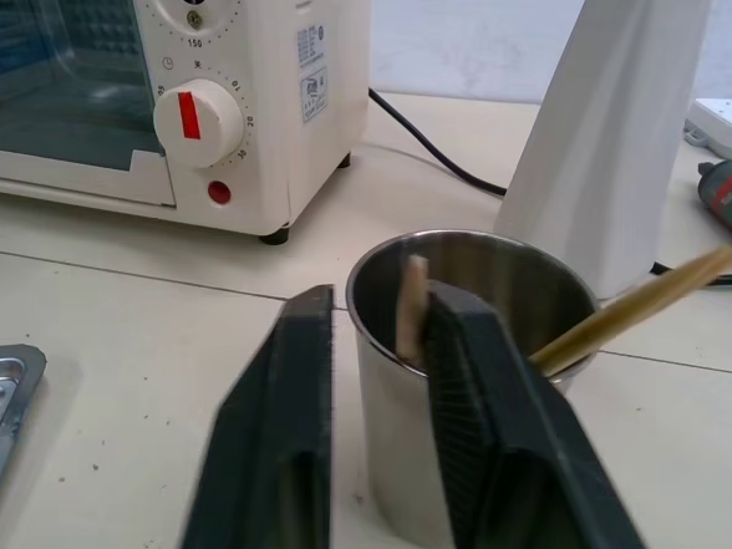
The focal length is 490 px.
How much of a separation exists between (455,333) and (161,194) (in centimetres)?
24.1

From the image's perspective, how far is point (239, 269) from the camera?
0.949 ft

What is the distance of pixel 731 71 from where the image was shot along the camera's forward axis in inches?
21.09

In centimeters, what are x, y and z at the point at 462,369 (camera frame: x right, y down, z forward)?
(1.3, 1.3, 6.9)

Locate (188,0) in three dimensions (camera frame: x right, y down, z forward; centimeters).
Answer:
(-8.0, -12.3, 21.6)

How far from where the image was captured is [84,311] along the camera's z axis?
25.5cm

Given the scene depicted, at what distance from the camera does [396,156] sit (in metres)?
0.429

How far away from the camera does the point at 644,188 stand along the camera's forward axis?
238 mm

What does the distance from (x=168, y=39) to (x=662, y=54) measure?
22.0 cm

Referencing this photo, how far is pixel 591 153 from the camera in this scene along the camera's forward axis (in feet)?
0.762

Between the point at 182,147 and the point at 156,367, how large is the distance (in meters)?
0.106

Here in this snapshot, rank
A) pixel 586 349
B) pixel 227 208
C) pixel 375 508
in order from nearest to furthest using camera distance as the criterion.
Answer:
pixel 586 349 < pixel 375 508 < pixel 227 208

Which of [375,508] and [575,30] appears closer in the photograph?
[375,508]

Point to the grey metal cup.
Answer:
(389,457)

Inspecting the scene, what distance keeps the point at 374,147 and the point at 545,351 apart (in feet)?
1.155

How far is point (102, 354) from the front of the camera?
0.228 meters

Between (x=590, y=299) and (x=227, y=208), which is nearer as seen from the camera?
(x=590, y=299)

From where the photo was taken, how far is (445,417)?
7.6cm
